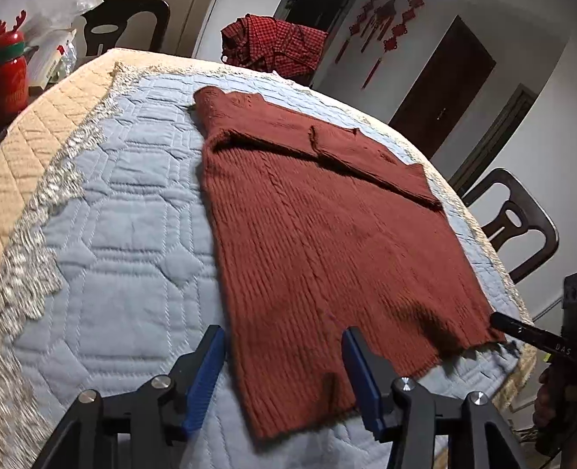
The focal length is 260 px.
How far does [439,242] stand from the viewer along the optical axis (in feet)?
0.93

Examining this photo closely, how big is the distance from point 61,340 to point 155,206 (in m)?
0.10

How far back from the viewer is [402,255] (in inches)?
8.70

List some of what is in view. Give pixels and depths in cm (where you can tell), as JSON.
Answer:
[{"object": "red reindeer bottle", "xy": [3, 83]}, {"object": "red checked garment", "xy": [273, 45], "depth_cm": 96.8}, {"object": "beige quilted cloth", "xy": [7, 173]}, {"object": "rust-brown knitted sweater", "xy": [329, 234], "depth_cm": 19.6}, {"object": "blue quilted mat", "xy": [123, 225], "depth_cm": 13.6}]

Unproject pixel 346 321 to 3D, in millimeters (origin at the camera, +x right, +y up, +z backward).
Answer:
(34, -50, -147)

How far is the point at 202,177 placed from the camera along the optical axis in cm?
19.6

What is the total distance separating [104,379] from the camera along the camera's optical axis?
0.08 meters

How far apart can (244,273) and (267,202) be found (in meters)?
0.07

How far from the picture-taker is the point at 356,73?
259.5 cm

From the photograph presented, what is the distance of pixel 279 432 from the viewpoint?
0.09 m

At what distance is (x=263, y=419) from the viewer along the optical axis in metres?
0.09

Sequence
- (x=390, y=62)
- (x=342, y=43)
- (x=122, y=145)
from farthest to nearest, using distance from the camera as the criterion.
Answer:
1. (x=342, y=43)
2. (x=390, y=62)
3. (x=122, y=145)

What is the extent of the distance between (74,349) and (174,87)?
14.42 inches

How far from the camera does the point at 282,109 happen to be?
384 millimetres

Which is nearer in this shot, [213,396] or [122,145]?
[213,396]

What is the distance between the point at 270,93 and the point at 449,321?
1.535ft

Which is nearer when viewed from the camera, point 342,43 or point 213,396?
point 213,396

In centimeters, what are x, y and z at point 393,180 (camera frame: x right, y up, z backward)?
(14.3, 7.7, -33.6)
